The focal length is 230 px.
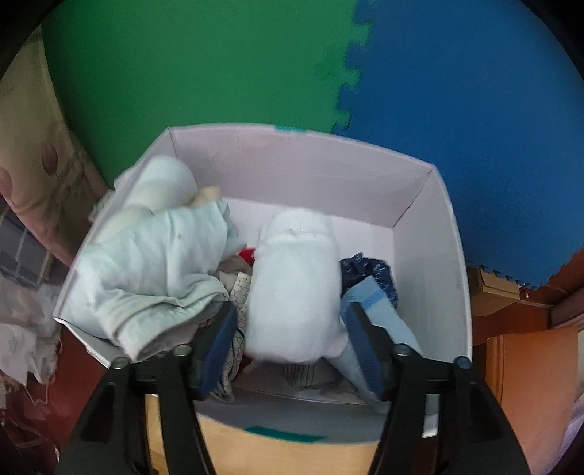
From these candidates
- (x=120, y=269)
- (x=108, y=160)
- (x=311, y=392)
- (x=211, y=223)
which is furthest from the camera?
(x=108, y=160)

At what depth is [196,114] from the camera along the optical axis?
0.310 metres

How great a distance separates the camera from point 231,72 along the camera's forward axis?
24.5cm

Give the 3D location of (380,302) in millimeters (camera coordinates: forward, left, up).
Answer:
(125, -53, -32)

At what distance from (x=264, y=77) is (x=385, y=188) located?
0.226m

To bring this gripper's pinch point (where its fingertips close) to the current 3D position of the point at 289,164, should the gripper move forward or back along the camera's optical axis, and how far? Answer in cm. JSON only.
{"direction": "forward", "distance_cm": 8.2}

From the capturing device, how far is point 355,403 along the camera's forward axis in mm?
155

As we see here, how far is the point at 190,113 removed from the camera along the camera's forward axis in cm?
30.8

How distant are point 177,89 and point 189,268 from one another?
0.346 meters

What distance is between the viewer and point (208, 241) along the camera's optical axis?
0.368 feet

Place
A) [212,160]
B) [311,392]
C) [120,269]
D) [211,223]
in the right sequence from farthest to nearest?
[212,160] > [311,392] > [211,223] > [120,269]

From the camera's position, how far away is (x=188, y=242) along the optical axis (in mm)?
103

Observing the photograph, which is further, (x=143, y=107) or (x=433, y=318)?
(x=143, y=107)

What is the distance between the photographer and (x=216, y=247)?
11.5 centimetres

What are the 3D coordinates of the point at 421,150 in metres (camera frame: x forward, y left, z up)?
(0.289, -0.204, 0.154)

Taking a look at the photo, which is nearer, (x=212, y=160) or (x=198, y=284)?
(x=198, y=284)

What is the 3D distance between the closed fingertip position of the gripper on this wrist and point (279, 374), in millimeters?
83

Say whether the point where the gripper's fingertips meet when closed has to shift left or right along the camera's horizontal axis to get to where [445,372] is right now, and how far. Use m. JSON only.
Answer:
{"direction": "right", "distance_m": 0.051}

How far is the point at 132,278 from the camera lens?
0.270 feet

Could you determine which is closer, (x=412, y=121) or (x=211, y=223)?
(x=211, y=223)

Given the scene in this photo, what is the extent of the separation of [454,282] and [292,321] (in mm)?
114

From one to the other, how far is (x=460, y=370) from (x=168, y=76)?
451 mm

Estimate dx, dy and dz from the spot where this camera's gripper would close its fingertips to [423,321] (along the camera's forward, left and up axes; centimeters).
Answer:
(2.0, -10.2, -2.1)

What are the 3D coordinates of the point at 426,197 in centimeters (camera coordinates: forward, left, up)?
(18.0, -12.5, 4.8)

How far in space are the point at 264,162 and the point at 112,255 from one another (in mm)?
171

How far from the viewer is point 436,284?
144 millimetres

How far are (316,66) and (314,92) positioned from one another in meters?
0.041
